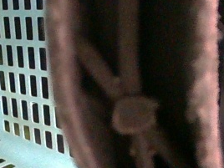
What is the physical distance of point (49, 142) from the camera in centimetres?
30.4

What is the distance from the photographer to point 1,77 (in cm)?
32.8

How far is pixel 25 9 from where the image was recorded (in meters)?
0.286

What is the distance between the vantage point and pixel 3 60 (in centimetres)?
32.0

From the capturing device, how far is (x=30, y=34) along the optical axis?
28.9 centimetres

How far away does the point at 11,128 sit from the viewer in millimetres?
335

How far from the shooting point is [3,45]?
31.5cm

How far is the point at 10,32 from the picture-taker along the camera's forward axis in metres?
0.304

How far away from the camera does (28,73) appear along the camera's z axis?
0.301 meters
